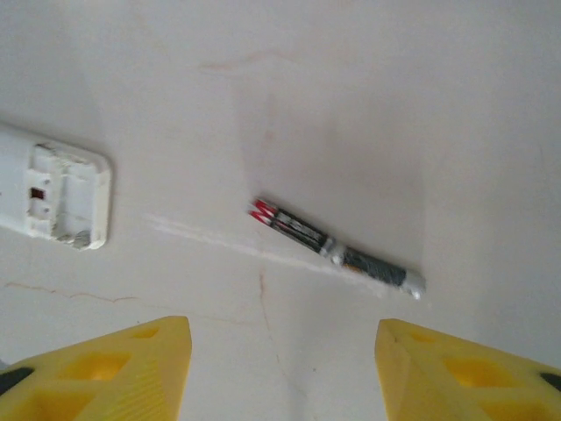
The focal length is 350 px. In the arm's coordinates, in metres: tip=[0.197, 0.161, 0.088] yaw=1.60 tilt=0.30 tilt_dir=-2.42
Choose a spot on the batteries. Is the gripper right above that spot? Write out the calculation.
Batteries: at (337, 248)
Spot straight below the gripper: (312, 250)
Offset right in the picture: about 0.011 m
Offset up in the picture: about -0.001 m
Picture right, in the arm's axes = (cos(yaw), sin(yaw)) = (cos(1.60), sin(1.60)) = (-0.029, 1.000)
Picture up, in the arm's axes = (-sin(yaw), cos(yaw)) = (-1.000, -0.029)
Move = offset right * picture right + offset up * picture up = 0.011 * (-0.029, 1.000) + (-0.001) * (-1.000, -0.029) = (0.001, 0.011) m
Goal = tip + move = (0.197, 0.161) + (0.001, 0.011) = (0.198, 0.172) m
Length of the move = sqrt(0.001^2 + 0.011^2) = 0.011 m
Lined up (within 0.02 m)? 0.011 < 0.02, so yes
